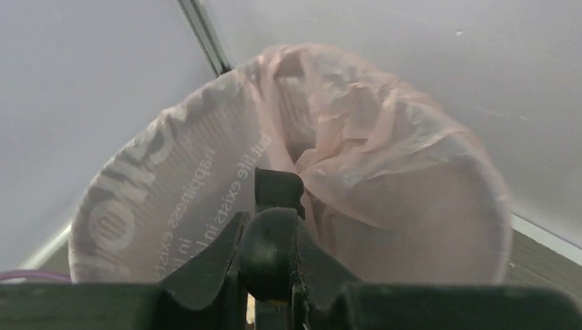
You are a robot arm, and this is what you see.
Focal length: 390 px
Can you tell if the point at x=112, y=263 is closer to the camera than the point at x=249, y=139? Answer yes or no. Yes.
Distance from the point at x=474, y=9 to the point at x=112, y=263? 37.2 cm.
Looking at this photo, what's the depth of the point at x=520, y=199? 49.2 cm.
